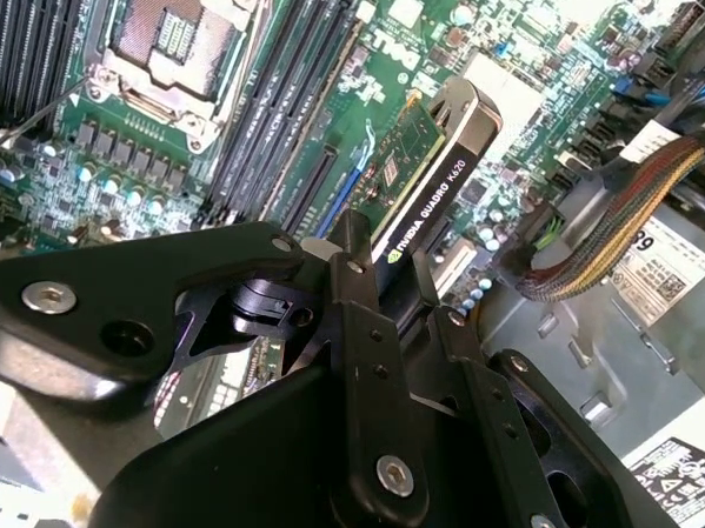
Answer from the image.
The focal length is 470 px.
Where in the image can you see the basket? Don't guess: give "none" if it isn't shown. none
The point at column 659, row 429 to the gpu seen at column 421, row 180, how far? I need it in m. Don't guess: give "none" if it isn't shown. 0.141
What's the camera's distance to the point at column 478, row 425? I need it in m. 0.082
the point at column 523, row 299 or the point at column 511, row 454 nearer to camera point at column 511, row 454
